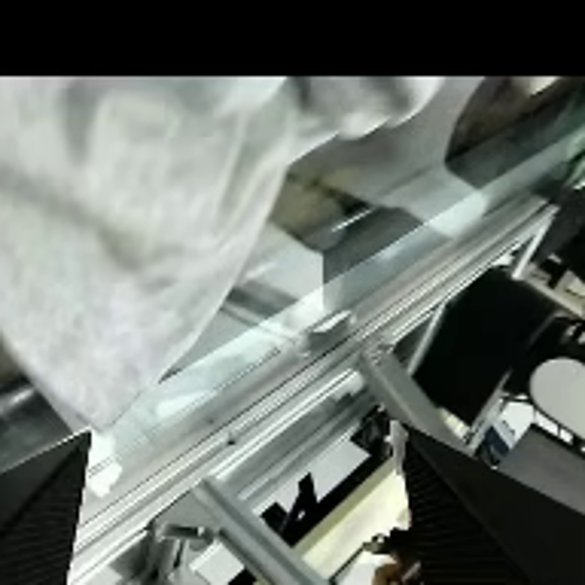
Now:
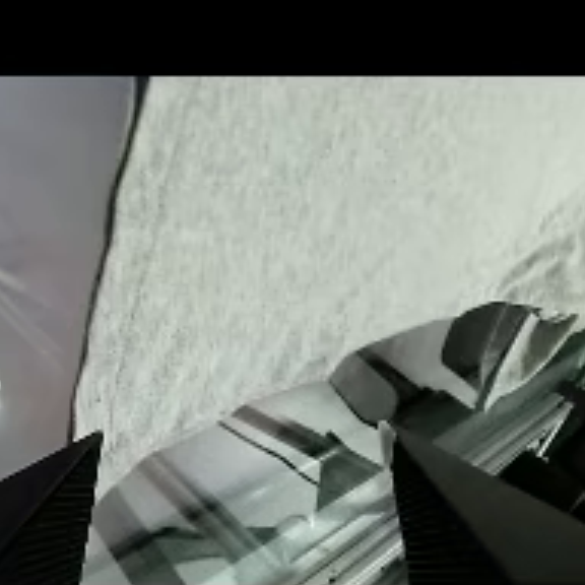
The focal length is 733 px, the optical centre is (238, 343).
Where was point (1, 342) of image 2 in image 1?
out of view
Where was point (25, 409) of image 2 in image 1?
out of view
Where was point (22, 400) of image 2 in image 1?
out of view
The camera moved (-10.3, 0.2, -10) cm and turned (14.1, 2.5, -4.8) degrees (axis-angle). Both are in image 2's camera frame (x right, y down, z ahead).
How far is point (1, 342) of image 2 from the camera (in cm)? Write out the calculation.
Same point in image 1: out of view, so can't triangulate
Depth by eye ≈ 19.8 cm
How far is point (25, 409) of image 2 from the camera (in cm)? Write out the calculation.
Same point in image 1: out of view, so can't triangulate
Depth by eye ≈ 21.9 cm
